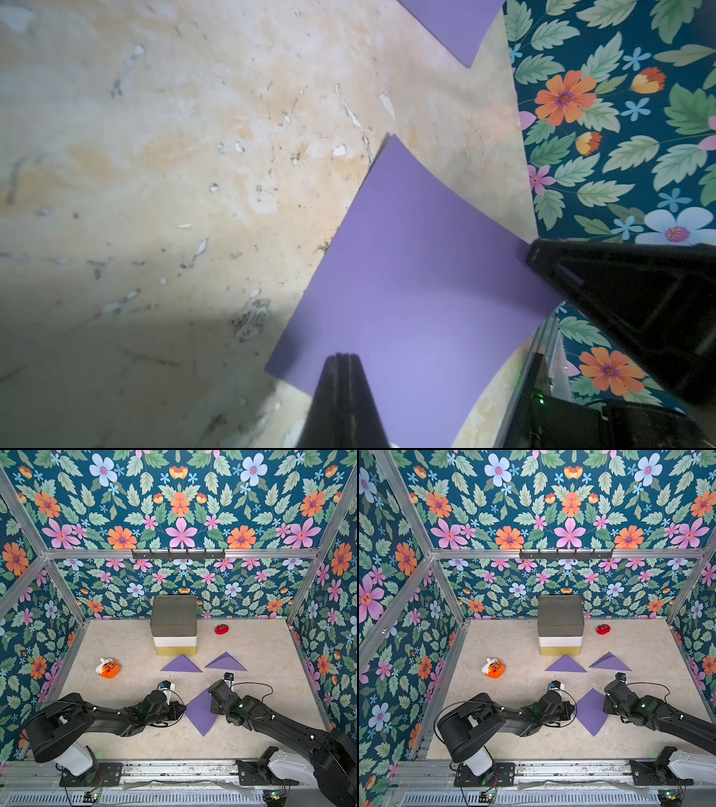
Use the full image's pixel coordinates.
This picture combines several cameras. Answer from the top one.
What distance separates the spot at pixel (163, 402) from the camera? 7.7 cm
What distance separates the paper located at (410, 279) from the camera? 15.0 cm
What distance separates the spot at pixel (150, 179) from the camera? 8.1 cm
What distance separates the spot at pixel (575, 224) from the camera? 51.5 cm
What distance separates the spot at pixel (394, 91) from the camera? 18.7 cm
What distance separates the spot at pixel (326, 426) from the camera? 6.2 cm
